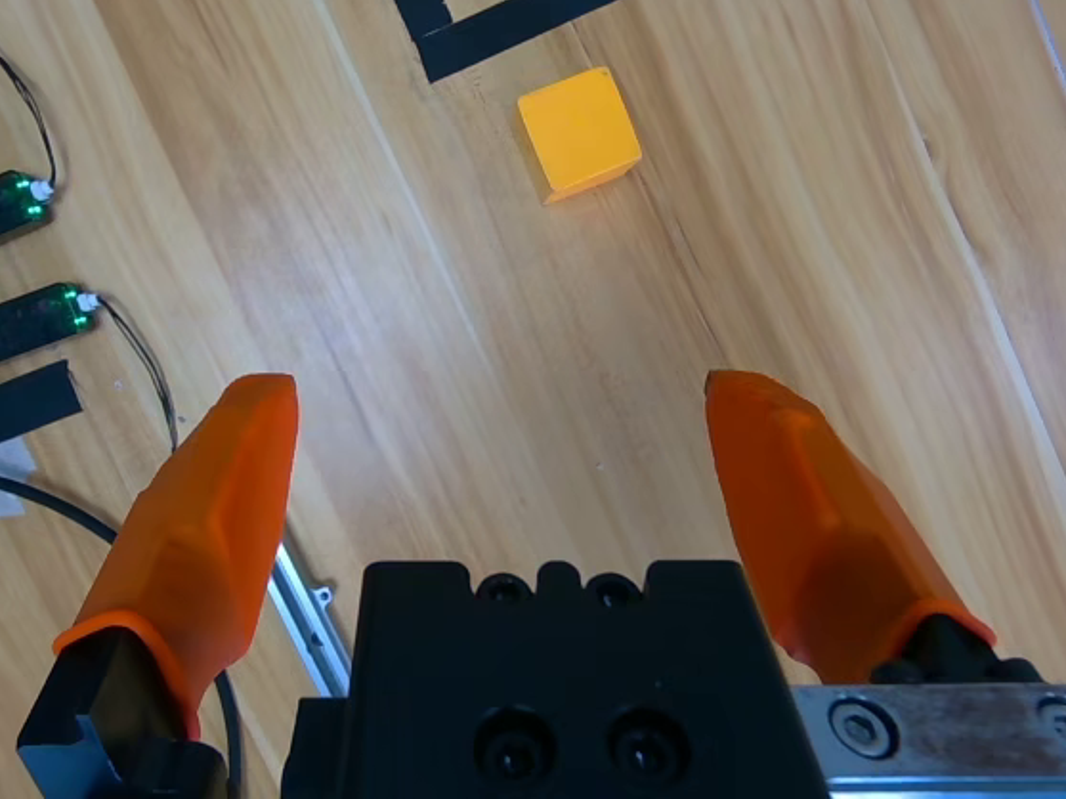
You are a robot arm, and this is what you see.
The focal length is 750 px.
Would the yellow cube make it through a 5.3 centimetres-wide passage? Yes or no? yes
